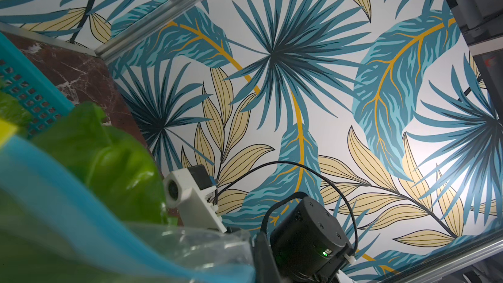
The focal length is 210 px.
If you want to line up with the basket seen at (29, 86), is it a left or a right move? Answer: left
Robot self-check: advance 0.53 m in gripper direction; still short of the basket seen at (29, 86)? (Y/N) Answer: N
